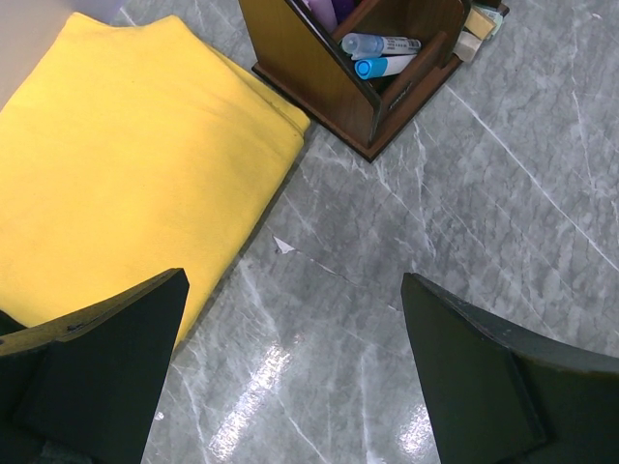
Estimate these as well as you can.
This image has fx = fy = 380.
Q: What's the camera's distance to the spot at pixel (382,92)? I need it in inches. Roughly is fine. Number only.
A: 12
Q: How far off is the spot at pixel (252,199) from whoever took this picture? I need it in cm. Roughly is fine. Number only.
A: 32
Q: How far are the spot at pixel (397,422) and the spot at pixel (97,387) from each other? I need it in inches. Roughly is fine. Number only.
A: 11
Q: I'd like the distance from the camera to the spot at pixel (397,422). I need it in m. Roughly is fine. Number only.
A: 0.30
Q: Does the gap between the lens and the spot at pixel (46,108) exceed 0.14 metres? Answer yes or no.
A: yes
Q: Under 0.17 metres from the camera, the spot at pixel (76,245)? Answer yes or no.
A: no
